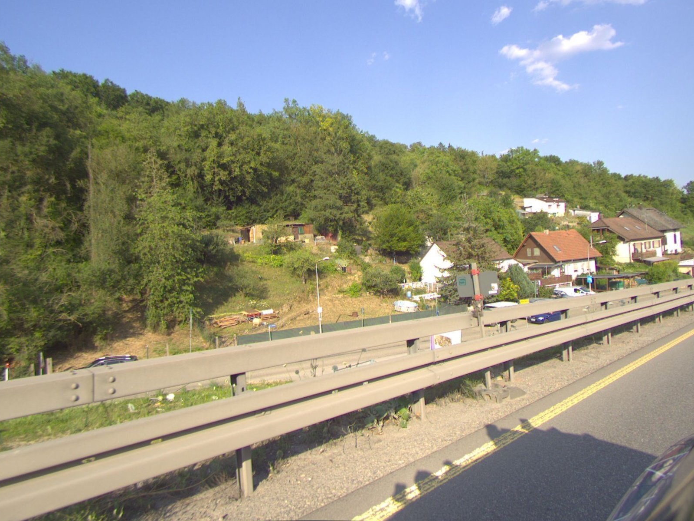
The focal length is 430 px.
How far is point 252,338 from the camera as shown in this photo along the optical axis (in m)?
34.0

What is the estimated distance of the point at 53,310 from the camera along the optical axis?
95.3 ft

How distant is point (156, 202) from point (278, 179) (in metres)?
41.1

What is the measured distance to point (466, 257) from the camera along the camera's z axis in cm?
4910

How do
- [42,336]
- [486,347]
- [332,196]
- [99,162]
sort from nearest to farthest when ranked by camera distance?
[42,336], [486,347], [99,162], [332,196]

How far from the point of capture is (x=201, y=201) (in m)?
62.3

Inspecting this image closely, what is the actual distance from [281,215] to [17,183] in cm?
3817

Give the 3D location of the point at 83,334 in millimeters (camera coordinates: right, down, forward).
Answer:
(-20089, 5395, 31485)

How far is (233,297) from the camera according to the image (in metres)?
45.3

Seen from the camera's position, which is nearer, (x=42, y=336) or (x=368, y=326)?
(x=42, y=336)

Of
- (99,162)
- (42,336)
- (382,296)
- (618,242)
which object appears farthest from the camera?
(618,242)

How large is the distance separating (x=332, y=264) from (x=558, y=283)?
27725 mm

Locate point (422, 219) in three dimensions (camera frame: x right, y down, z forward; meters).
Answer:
(13.49, -7.28, 79.42)

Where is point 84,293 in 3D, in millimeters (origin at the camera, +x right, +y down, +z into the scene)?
(-19945, 2416, 31295)

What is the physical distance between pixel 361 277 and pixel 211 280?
2094 centimetres

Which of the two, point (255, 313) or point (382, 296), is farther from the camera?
point (382, 296)

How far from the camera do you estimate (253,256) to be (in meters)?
54.3

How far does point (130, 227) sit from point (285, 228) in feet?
73.6

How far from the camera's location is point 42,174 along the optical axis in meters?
37.1

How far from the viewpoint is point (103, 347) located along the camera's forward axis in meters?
31.9

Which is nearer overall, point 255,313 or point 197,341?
point 197,341

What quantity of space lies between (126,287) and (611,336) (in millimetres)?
34156

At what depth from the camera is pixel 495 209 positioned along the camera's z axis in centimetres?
7453
